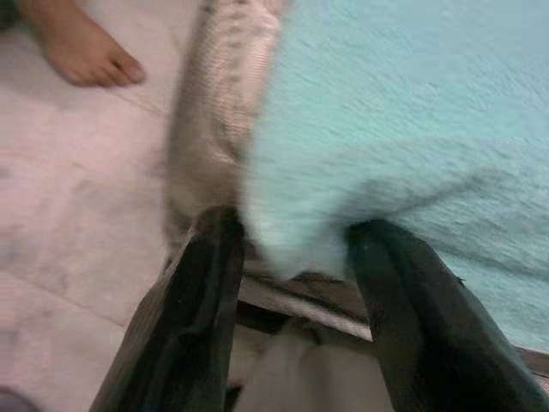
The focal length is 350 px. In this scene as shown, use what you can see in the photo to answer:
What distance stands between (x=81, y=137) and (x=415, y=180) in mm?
618

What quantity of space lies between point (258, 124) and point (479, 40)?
69 millimetres

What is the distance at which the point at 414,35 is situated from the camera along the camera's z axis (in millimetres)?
101

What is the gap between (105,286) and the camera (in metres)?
0.53

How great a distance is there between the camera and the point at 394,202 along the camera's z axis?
84mm

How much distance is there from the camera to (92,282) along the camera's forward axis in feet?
1.73

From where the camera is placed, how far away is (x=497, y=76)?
96 mm

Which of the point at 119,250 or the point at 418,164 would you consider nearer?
the point at 418,164

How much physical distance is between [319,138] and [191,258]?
0.04 metres

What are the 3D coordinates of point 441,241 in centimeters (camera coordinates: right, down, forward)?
(4.1, 0.9, 8.8)

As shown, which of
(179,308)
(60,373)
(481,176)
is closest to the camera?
(179,308)

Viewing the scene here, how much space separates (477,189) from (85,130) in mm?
629

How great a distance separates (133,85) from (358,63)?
23.47 inches

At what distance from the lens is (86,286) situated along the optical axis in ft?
1.72

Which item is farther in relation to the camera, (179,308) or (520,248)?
(520,248)

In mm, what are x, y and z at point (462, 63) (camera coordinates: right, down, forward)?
(52, -41, 98)

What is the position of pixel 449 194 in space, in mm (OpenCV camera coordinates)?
(41, -3, 83)

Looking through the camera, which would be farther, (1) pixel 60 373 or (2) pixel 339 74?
(1) pixel 60 373

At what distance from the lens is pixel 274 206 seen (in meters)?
0.08

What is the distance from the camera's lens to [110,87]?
0.59 meters

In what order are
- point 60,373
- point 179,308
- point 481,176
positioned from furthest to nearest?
1. point 60,373
2. point 481,176
3. point 179,308

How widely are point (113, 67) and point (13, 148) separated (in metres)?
0.20

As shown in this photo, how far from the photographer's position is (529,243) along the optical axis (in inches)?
3.43
